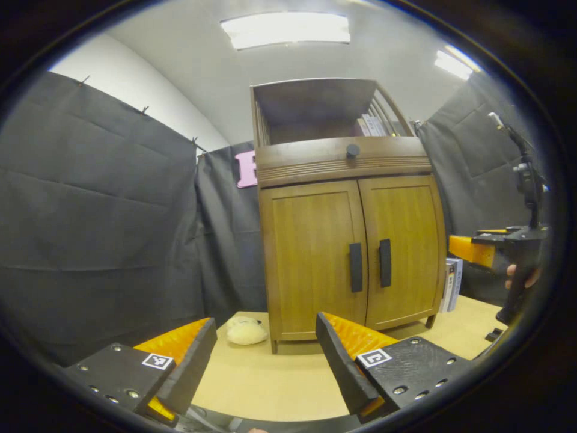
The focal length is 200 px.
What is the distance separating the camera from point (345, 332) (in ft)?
0.321

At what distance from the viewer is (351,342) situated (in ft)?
0.284

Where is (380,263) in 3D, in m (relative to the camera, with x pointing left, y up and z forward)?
(-0.173, -0.094, 0.317)

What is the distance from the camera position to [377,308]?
0.309m

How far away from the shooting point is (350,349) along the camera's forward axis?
0.261 feet

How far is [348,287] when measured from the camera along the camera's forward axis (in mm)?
328

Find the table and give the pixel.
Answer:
(259,385)

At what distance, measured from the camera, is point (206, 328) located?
10.1cm

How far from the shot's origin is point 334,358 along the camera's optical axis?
3.14 inches

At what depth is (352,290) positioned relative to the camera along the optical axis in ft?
1.040
